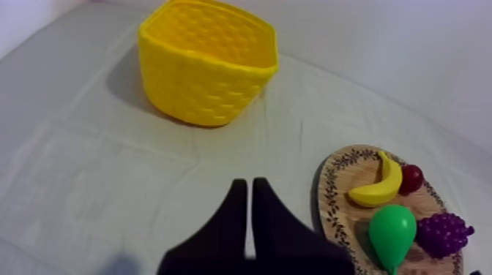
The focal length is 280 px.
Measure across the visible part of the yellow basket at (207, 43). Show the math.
Physical size ≈ 18.5 cm
Edges: (140, 62), (277, 62)
Size in pixels = 277 - 140 = 137 px
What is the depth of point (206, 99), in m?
0.360
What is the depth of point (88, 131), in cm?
33.8
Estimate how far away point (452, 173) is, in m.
0.577
